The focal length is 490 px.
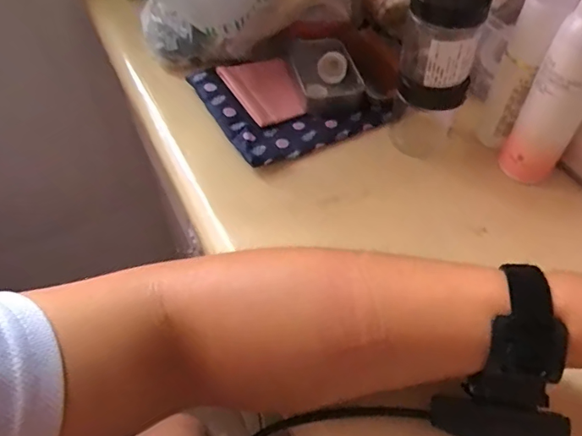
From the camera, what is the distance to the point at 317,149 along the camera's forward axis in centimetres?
43.6

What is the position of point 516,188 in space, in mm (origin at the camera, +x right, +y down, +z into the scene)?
(204, -27, 435)

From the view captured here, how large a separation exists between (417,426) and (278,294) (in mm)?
114

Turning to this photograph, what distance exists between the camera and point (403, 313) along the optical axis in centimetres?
25.4

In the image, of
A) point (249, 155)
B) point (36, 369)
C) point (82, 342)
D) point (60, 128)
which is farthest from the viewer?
point (60, 128)

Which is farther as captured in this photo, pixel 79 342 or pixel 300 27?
pixel 300 27

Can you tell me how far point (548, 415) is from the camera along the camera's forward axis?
0.25 m

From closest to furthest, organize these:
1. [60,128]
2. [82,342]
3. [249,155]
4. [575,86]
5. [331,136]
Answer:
1. [82,342]
2. [575,86]
3. [249,155]
4. [331,136]
5. [60,128]

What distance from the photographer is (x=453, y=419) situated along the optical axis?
10.61 inches

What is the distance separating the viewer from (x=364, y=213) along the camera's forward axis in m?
0.41

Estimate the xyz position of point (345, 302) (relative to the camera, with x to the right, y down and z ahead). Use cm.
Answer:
(2.9, 4.5, 25.9)

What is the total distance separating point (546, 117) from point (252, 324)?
0.27 meters

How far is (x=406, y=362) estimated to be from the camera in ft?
0.84

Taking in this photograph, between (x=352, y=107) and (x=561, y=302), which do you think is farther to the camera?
(x=352, y=107)

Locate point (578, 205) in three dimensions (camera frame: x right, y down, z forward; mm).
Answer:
(249, -11, 415)

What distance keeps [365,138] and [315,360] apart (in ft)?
0.82

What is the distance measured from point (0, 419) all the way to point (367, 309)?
170 mm

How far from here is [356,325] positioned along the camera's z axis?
25.3 cm

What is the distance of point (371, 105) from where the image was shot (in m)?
0.46

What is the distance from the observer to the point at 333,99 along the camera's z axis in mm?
458

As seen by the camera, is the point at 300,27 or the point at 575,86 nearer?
the point at 575,86

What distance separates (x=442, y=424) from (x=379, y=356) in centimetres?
6.0

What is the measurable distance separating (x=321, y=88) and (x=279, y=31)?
7.2 centimetres
